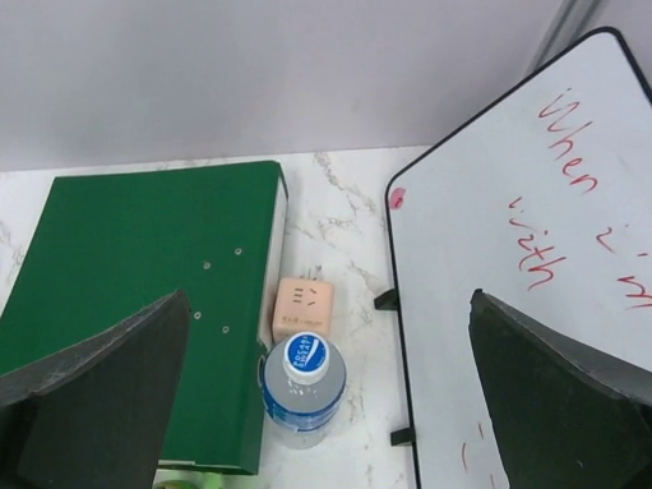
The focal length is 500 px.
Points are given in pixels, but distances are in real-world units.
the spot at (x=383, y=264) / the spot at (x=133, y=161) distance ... 0.343 m.
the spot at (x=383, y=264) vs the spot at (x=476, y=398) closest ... The spot at (x=476, y=398).
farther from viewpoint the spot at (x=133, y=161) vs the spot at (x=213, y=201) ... The spot at (x=133, y=161).
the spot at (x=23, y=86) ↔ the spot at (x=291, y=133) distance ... 0.295 m.
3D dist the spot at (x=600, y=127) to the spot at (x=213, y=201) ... 0.381 m.
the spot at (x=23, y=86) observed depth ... 0.513 m.
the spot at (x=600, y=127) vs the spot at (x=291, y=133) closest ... The spot at (x=600, y=127).
